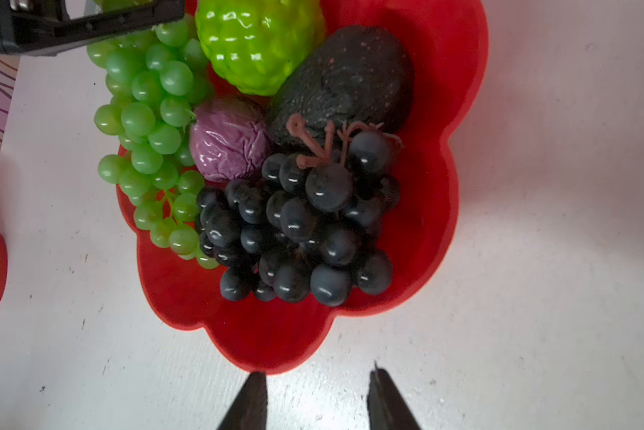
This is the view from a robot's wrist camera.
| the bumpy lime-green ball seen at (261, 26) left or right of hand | left |
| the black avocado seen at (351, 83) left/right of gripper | right |
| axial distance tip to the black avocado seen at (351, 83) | 11 centimetres |
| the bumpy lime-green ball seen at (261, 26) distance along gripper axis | 15 centimetres |
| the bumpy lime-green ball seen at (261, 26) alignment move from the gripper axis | 4 centimetres to the left / 8 centimetres up |
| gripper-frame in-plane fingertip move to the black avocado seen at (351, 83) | 1 centimetre to the right / 6 centimetres up |
